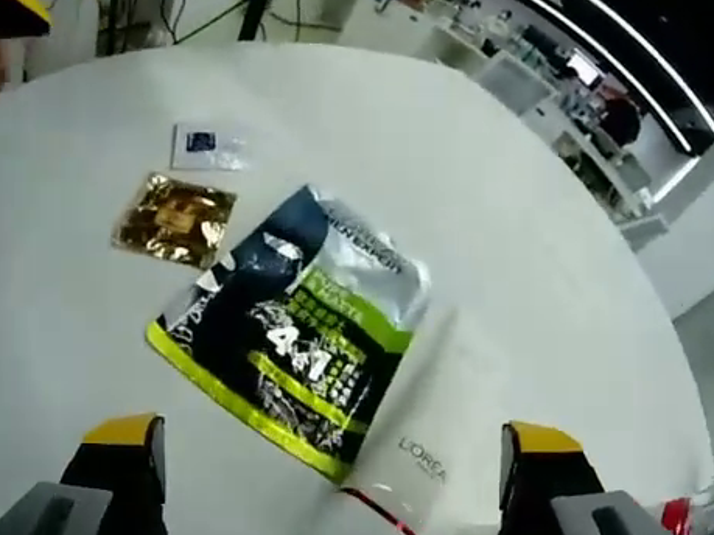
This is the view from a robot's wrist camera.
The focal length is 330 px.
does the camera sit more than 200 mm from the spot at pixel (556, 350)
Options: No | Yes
Yes
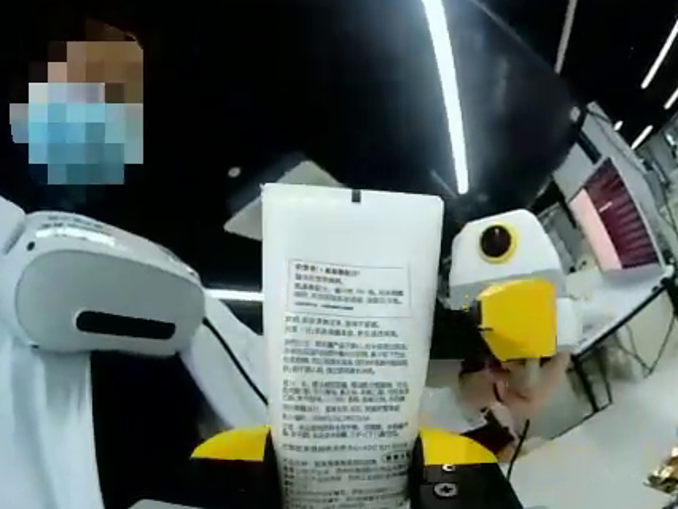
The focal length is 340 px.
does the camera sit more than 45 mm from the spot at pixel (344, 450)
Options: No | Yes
Yes
